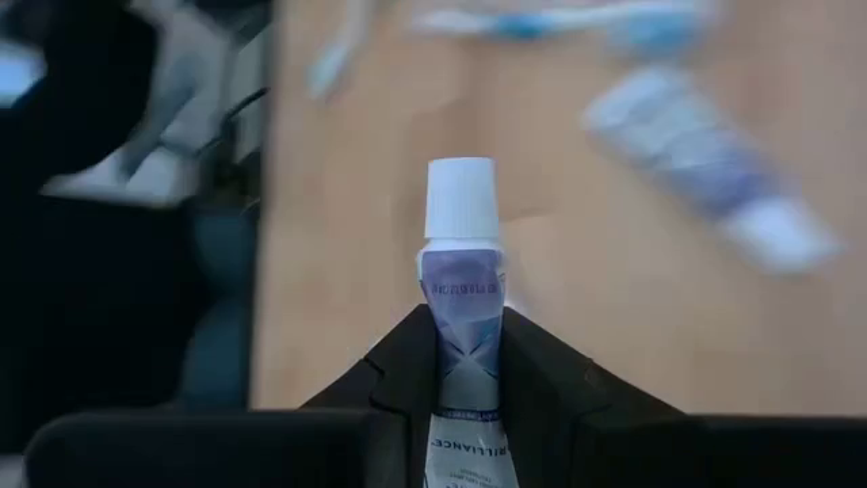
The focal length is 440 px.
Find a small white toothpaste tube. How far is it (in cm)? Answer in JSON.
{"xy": [654, 119], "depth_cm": 17.6}
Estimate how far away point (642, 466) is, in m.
0.044
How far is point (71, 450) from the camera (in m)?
0.034
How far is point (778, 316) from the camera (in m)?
0.151
